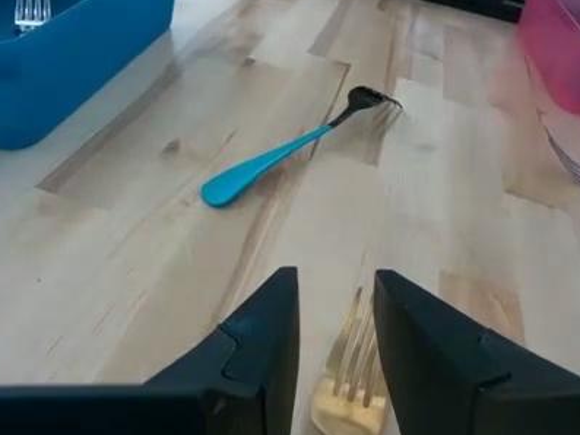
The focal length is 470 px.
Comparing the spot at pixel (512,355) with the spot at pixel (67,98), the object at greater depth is the spot at pixel (67,98).
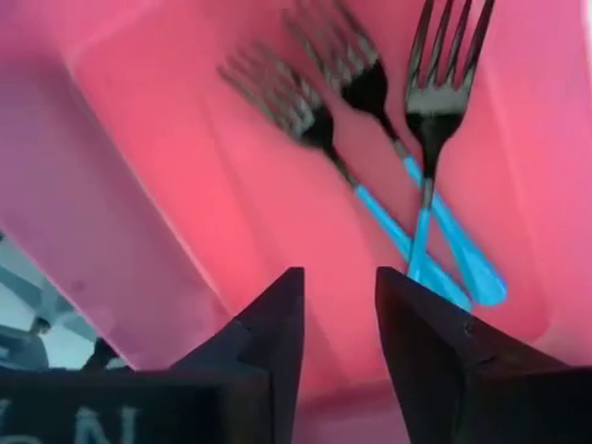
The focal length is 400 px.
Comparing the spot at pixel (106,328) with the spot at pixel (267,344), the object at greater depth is the spot at pixel (106,328).
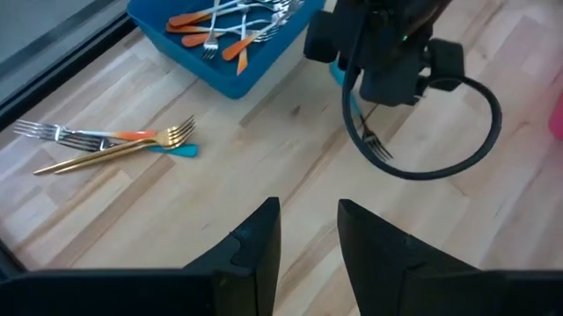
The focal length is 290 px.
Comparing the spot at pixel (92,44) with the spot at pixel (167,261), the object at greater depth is the spot at pixel (92,44).
